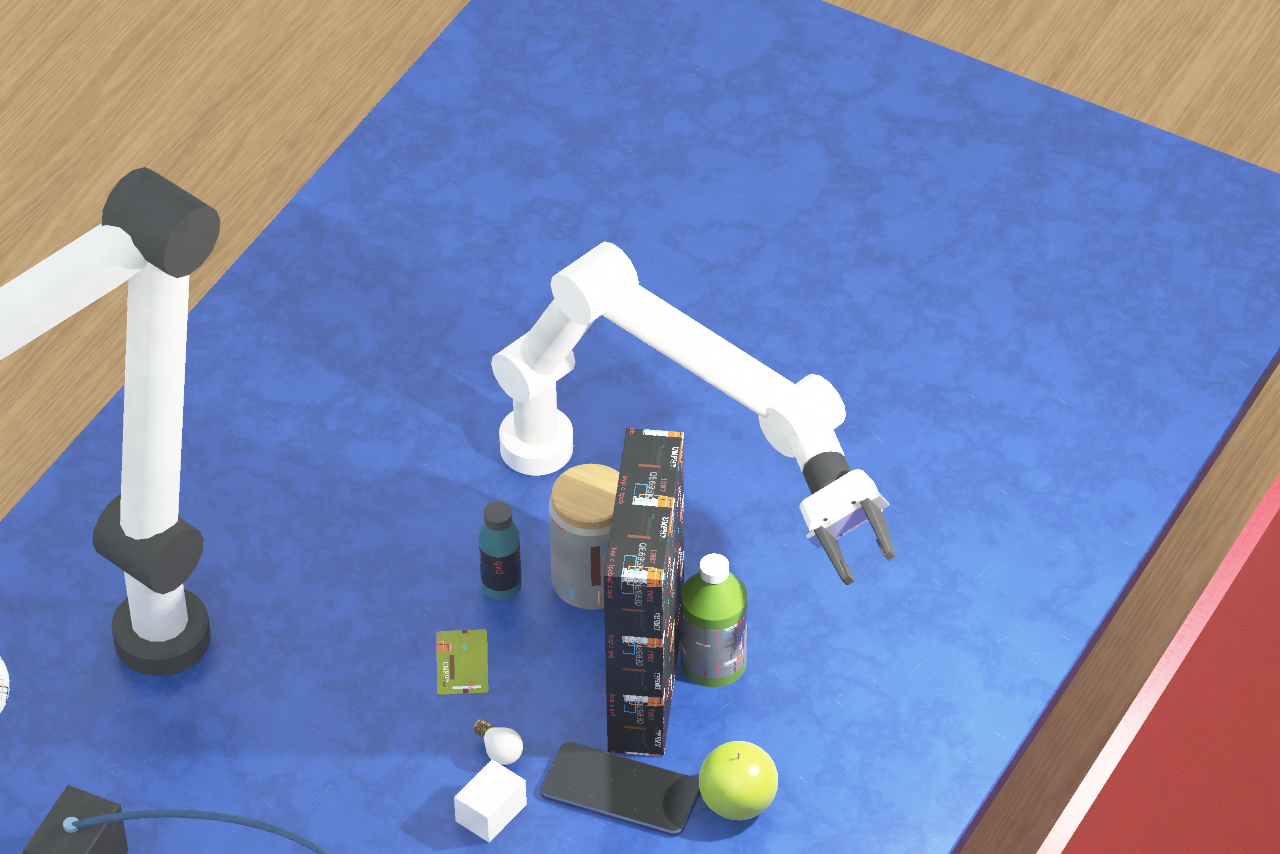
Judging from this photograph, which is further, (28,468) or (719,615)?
(28,468)

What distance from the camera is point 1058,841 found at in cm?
396.7

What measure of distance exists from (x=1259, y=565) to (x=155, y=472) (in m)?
1.133

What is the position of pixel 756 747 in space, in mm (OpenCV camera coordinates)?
(119, 327, 4240)

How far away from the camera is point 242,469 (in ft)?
15.058

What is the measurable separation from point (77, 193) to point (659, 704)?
76.60 inches

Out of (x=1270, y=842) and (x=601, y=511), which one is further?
(x=1270, y=842)

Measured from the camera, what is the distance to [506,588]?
444.8 cm

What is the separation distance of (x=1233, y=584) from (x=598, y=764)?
679mm

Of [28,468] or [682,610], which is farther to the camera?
[28,468]

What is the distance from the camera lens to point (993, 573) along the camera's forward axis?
4.480 metres

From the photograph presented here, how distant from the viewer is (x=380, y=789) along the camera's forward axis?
429.1cm

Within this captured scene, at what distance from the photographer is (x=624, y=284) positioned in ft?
14.068

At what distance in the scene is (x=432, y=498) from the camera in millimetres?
4559

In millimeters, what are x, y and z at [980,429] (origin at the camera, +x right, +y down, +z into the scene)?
(379, 3, 4620)

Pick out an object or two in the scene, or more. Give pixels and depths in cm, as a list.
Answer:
- phone [621, 788]: 427.9 cm
- box [490, 800]: 422.7 cm

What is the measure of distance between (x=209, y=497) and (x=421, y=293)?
14.99 inches

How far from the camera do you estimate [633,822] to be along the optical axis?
4253 mm
